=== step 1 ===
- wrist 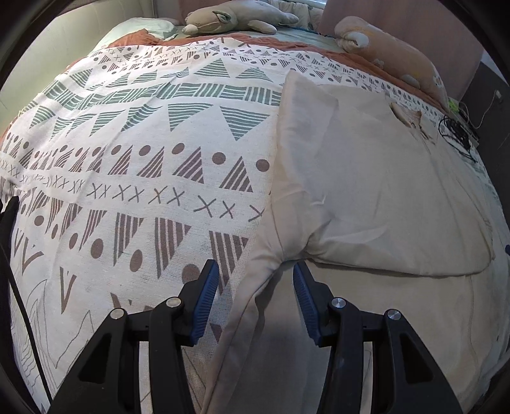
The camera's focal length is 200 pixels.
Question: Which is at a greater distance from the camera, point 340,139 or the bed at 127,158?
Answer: point 340,139

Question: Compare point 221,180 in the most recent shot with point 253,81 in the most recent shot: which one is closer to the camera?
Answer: point 221,180 in the most recent shot

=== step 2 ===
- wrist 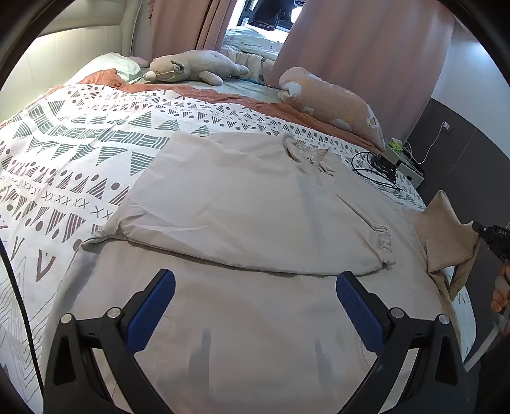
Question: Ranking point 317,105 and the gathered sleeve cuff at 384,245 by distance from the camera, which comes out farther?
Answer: point 317,105

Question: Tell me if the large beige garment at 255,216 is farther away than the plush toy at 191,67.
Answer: no

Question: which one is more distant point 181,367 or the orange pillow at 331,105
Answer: the orange pillow at 331,105

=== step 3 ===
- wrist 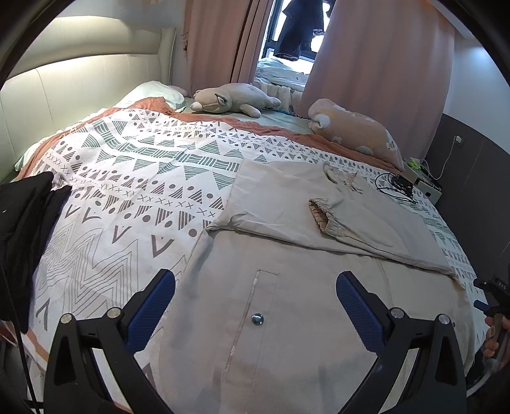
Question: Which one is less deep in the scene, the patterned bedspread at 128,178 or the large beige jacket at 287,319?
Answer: the large beige jacket

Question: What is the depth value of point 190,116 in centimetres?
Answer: 85.4 cm

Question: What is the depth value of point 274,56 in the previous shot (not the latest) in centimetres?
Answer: 108.2 cm

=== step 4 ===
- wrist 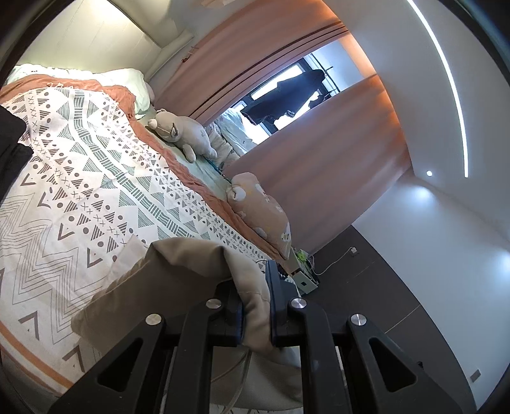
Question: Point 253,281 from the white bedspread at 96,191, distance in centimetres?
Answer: 49.3 cm

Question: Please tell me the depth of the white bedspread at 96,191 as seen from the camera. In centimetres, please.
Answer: 37.1 cm

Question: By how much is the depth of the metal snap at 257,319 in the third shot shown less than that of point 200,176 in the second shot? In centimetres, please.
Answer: 9.5 cm

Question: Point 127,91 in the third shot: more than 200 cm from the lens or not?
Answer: no

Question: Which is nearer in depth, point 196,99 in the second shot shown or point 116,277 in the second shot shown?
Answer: point 116,277 in the second shot shown

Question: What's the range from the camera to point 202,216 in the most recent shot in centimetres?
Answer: 81.0 cm

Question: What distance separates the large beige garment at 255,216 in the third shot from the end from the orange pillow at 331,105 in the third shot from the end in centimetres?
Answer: 81.4 cm

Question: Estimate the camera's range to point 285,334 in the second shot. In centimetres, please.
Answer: 17.1 cm

